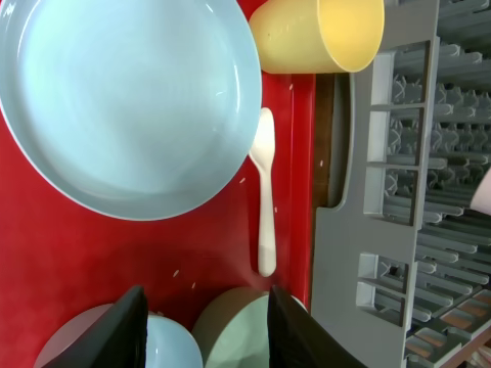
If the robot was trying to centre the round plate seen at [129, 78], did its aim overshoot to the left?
no
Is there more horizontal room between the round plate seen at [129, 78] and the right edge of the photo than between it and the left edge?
yes
